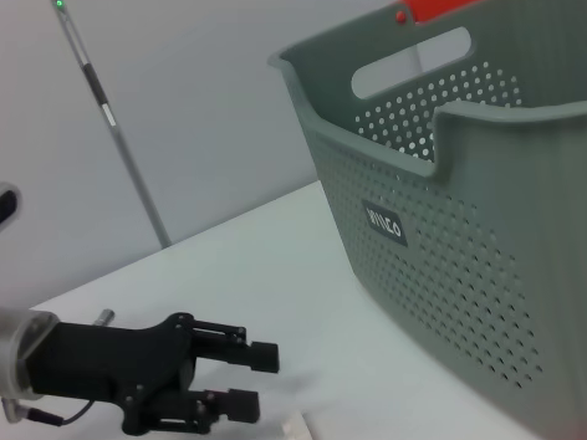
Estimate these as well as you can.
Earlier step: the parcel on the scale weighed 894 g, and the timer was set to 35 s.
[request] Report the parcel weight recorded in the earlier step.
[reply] The parcel weighed 894 g.
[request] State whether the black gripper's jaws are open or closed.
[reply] The gripper's jaws are open.
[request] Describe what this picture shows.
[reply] A black two-fingered robot gripper is over a white surface beside a grey-green perforated plastic basket, with a pale wall behind them.
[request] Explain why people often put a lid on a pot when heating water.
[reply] A lid traps heat and steam, so the water boils faster.
[request] How much farther from the viewer is the white block at <299, 434> than the bin at <545, 234>? Roughly is fine.
[reply] 17 cm
[request] please estimate depth for the spot at <188, 332>
Roughly is fine.
[reply] 48 cm
